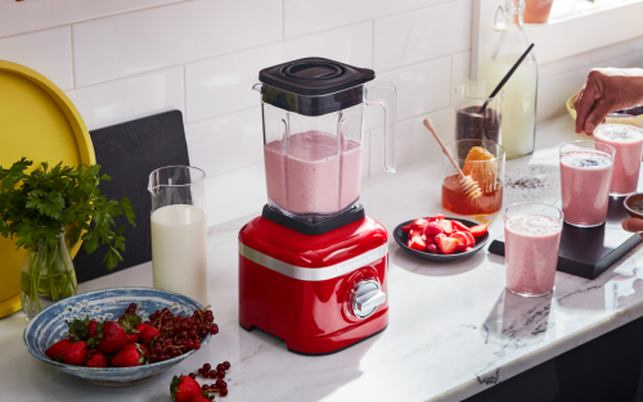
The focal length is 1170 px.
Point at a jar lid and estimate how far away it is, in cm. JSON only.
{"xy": [314, 86], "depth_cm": 154.0}
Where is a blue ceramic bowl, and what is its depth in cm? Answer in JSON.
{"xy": [106, 311], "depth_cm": 163.7}
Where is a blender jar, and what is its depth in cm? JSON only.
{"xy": [319, 135], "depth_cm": 162.2}
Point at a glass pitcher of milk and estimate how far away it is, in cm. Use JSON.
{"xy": [179, 231], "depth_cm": 165.5}
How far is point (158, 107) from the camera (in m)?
1.848
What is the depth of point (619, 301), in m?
1.734
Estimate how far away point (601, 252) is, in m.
1.842
